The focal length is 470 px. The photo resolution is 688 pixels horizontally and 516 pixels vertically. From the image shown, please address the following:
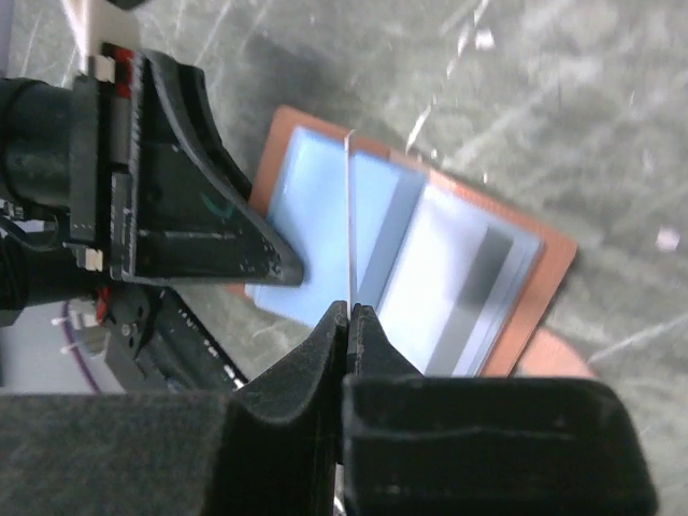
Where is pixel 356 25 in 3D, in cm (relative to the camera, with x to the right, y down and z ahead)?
(0.7, -12.1, 24.2)

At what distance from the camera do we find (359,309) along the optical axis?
144 millimetres

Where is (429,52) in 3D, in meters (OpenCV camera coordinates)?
(0.041, -0.098, 0.218)

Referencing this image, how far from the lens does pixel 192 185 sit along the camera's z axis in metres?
0.220

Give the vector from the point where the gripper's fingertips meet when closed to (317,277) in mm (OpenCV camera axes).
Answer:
(-17, -8, 97)

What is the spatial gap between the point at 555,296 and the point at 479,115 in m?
0.086

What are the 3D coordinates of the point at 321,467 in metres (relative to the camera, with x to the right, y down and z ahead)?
(-0.003, 0.030, 0.068)

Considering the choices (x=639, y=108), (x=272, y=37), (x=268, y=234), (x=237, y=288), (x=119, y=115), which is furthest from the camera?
(x=237, y=288)

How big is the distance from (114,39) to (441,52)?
0.142m

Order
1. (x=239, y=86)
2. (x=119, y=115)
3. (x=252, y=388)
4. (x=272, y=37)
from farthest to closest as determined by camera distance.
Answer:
(x=239, y=86) > (x=272, y=37) > (x=119, y=115) > (x=252, y=388)

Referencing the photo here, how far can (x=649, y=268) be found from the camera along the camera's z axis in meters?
0.170

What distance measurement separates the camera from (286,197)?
0.247 metres

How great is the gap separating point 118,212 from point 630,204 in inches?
8.31

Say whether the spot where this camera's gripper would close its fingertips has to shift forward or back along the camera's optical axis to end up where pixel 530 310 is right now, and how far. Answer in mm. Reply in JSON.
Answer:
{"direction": "forward", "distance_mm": 46}

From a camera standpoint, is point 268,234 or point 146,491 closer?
point 146,491

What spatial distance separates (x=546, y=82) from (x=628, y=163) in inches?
1.85

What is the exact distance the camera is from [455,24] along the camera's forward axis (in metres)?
0.209

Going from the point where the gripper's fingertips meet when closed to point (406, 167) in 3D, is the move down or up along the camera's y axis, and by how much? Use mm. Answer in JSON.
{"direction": "up", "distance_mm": 63}

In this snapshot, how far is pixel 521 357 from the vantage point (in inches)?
8.08

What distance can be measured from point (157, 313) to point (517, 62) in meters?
0.330

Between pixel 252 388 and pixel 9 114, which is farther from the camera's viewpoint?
pixel 9 114

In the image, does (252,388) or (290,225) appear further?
(290,225)

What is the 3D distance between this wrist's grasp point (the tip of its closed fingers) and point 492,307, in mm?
82

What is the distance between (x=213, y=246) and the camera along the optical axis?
0.757 feet

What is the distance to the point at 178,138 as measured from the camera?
0.675 feet

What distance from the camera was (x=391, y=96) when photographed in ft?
0.766

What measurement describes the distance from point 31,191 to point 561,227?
0.766ft
